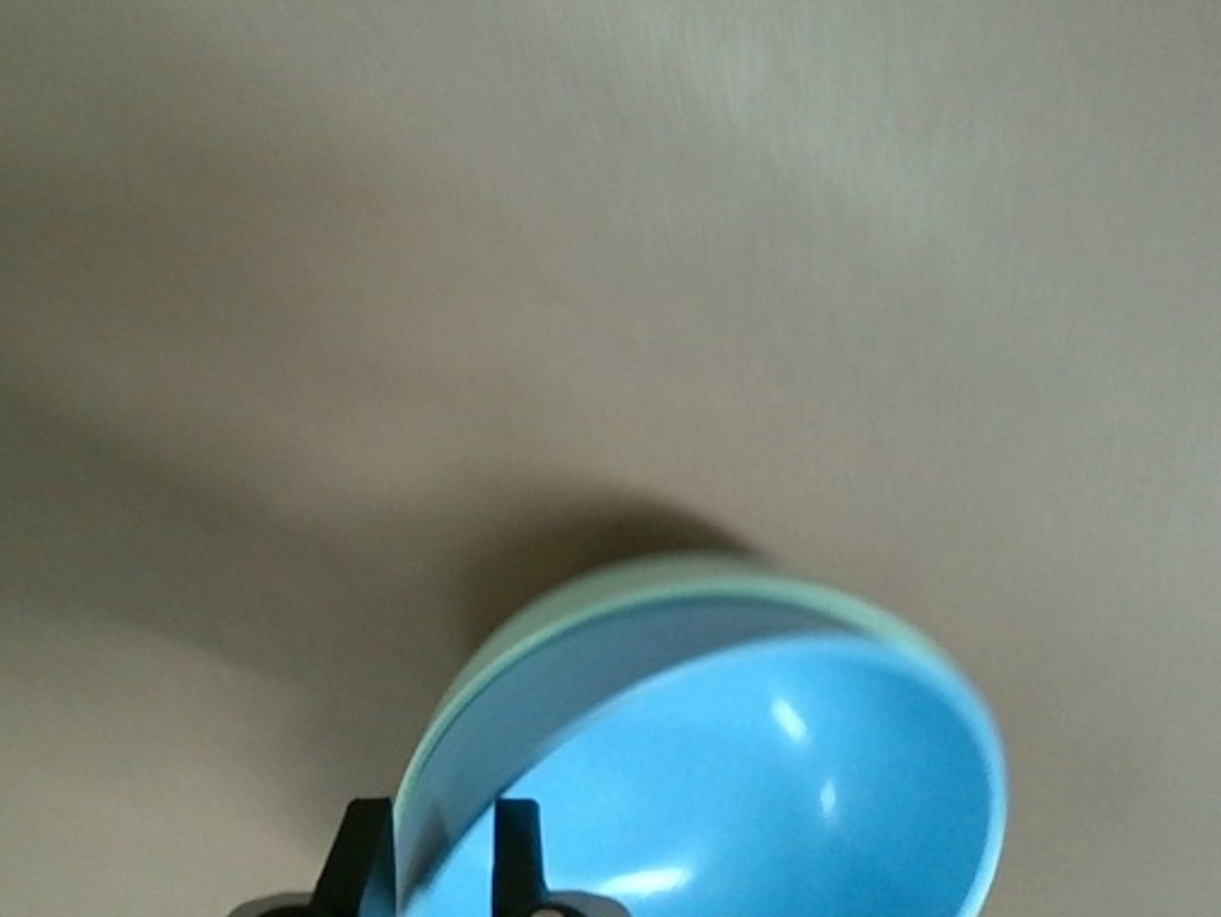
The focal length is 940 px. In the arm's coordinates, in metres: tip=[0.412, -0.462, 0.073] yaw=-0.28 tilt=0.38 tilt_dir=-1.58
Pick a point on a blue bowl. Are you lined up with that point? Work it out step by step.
Blue bowl: at (742, 744)
Going straight down, the gripper lands at: (440, 847)
Offset right in the picture ≈ 0.079 m
Offset up in the picture ≈ -0.036 m (as if seen from straight overhead; perspective puts the point's pixel above the landing spot)
Picture right, in the arm's axes = (cos(yaw), sin(yaw)) = (cos(-0.28), sin(-0.28)) = (0.961, -0.276)
Picture up, in the arm's axes = (-sin(yaw), cos(yaw)) = (0.276, 0.961)
Move = offset right · picture right + offset up · picture up = 0.079 · (0.961, -0.276) + (-0.036) · (0.276, 0.961) = (0.066, -0.056) m
New position = tip + move = (0.412, -0.462) + (0.066, -0.056) = (0.478, -0.518) m
Distance to move = √(0.066² + (-0.056)²) = 0.087 m
Lined up (within 0.02 m)? 0.087 ≥ 0.02, so no
